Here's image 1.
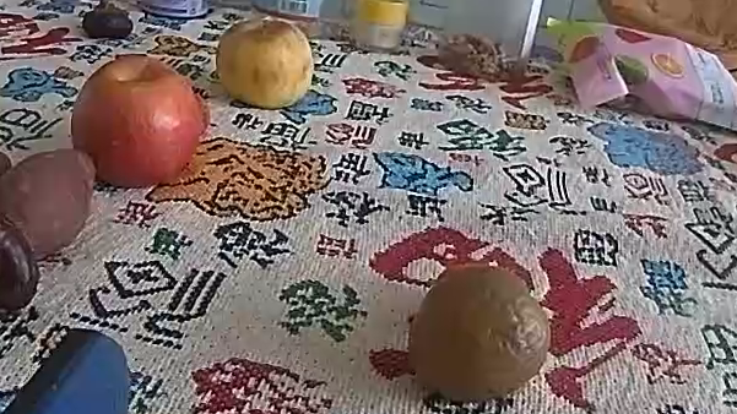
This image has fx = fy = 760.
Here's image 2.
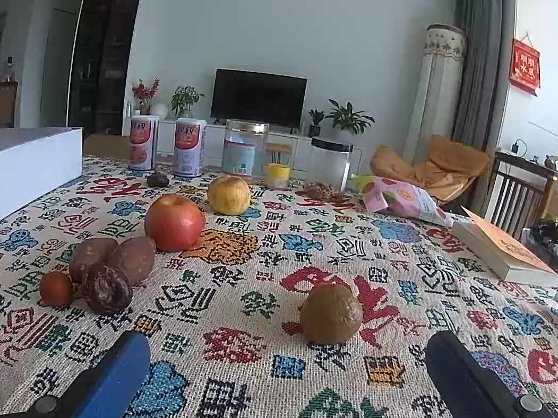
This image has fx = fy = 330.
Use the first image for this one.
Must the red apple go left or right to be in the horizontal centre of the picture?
right
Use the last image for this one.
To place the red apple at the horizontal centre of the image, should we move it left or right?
right
